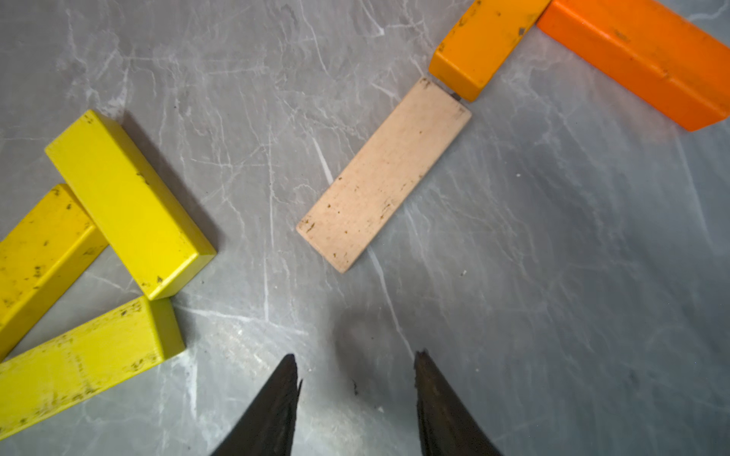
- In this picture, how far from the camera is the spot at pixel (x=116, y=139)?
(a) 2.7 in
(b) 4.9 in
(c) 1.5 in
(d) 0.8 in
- b
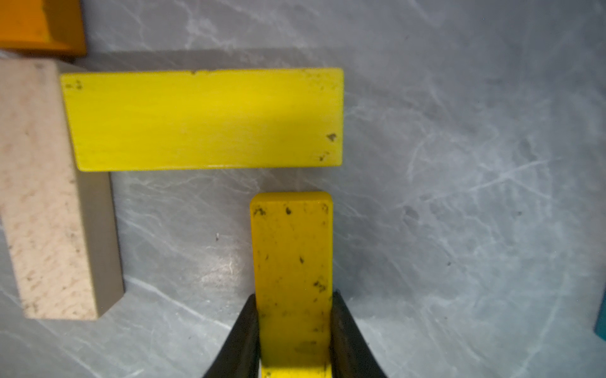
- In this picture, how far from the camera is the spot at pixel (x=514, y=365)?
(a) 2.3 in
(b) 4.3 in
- b
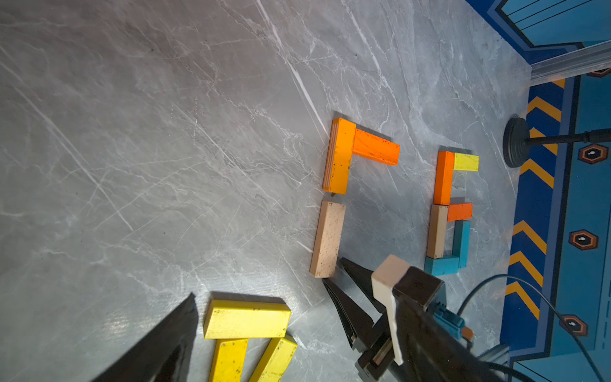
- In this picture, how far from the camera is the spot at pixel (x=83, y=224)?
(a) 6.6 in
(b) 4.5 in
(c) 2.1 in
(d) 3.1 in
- a
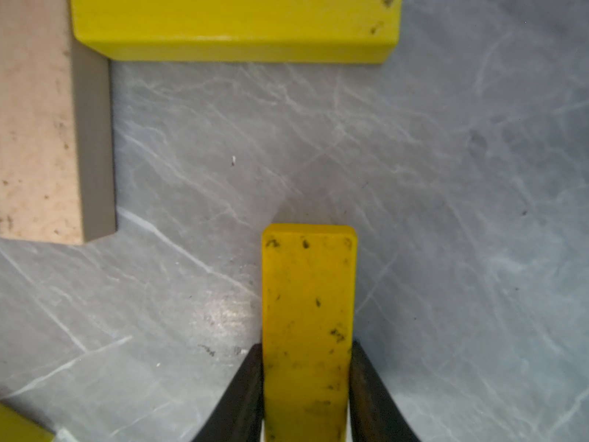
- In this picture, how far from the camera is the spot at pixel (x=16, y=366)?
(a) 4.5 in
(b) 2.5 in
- a
